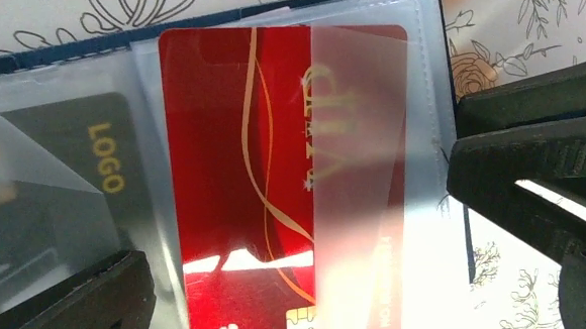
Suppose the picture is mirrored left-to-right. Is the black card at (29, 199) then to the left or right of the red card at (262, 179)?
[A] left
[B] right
B

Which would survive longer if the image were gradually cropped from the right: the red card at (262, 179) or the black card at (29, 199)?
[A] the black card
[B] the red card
A

